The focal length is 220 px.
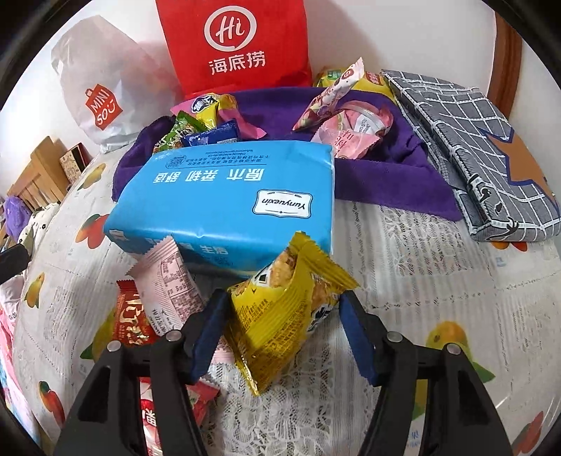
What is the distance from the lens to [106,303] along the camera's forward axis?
5.41 inches

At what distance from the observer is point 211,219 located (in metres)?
0.101

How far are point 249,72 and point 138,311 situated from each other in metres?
0.343

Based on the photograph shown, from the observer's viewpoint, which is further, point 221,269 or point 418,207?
point 418,207

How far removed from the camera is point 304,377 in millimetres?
105

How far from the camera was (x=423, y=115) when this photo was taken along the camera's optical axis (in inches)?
7.13

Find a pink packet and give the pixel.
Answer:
[171, 281]

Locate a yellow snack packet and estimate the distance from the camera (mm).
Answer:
(280,315), 82 mm

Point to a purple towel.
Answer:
(385, 175)

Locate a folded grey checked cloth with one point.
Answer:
[473,140]

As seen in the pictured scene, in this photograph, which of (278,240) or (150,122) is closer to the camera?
(278,240)

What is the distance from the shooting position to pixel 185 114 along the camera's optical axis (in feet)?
0.638

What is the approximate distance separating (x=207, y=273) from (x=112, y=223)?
0.078 metres

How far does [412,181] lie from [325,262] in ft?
0.383

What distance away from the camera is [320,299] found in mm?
90

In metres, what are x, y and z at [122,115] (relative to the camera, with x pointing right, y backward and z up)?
(-0.298, -0.264, 0.227)

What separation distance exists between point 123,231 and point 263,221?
9.4 cm

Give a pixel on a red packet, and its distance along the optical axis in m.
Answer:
[130, 322], 0.107 m

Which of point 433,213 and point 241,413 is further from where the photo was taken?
point 433,213

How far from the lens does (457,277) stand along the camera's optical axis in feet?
0.408

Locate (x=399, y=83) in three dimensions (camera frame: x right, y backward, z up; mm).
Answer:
(160, -213, 217)

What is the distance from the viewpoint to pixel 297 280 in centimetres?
7.9

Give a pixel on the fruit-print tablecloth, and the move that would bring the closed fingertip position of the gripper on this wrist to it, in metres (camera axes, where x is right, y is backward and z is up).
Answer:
(403, 281), offset (0.080, -0.002, 0.007)
